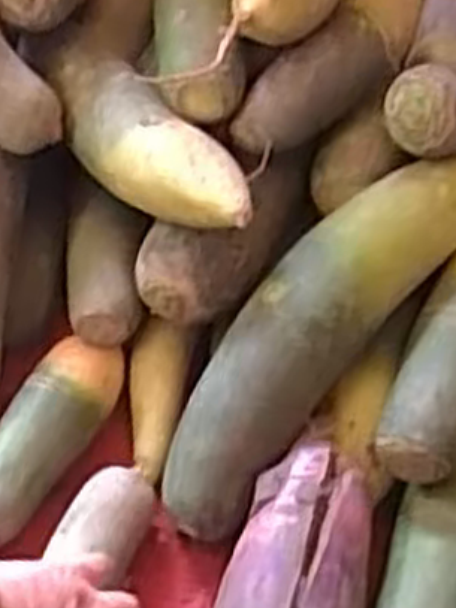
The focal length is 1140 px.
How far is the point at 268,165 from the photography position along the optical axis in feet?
2.207

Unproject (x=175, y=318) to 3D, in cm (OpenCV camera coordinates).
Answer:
(-3.1, 0.9, 67.7)

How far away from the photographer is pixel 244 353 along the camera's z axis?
644 millimetres

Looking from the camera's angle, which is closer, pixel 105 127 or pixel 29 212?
pixel 105 127

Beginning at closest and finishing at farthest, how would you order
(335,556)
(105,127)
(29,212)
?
(335,556), (105,127), (29,212)

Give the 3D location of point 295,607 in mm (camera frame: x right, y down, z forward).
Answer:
(34, 155, 581)

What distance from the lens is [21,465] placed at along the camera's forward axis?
645 mm

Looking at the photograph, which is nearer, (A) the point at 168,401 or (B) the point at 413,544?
(B) the point at 413,544

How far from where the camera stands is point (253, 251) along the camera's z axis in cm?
68.3

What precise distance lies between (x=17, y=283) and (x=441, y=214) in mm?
277

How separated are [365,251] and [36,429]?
213 millimetres

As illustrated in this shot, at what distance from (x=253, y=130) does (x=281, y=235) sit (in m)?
0.068

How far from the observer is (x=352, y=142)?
697mm

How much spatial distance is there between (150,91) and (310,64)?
9.4 centimetres

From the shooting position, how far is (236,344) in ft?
2.118

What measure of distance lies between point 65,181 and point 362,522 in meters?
0.285

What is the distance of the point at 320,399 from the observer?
2.145ft

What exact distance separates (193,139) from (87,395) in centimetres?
16.3

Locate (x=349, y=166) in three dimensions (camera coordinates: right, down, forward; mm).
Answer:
(71, -82, 694)

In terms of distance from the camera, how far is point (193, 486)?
0.643 metres

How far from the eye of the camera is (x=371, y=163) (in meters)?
0.693

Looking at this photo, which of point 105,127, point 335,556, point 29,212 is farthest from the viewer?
point 29,212
